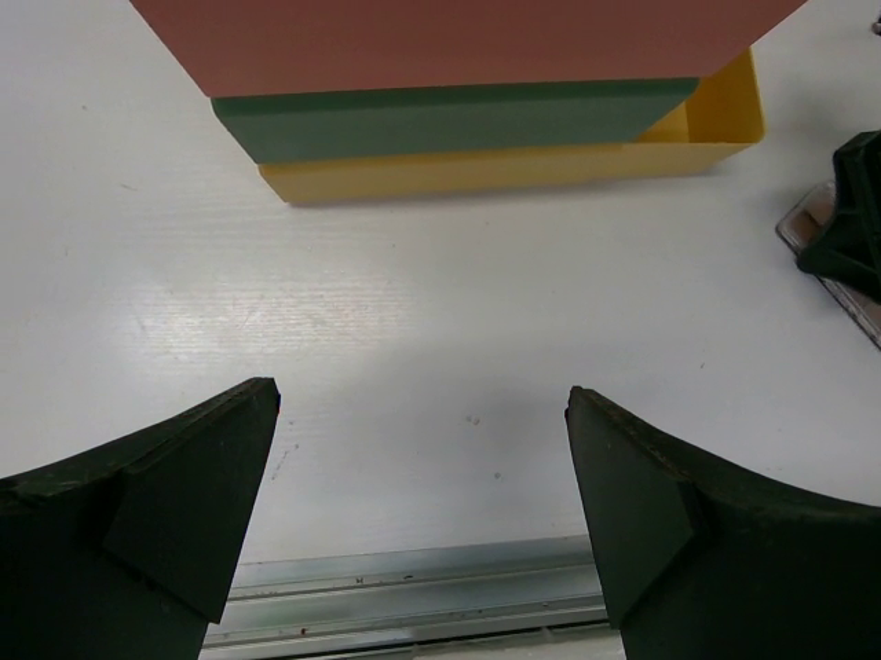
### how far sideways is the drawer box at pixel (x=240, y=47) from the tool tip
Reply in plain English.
It's 55 mm to the left.

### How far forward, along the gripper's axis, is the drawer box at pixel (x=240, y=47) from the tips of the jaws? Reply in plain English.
About 87 mm along the axis.

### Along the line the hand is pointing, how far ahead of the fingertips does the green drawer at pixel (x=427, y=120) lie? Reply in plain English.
The green drawer: 132 mm.

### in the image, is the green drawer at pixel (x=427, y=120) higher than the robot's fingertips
Yes.

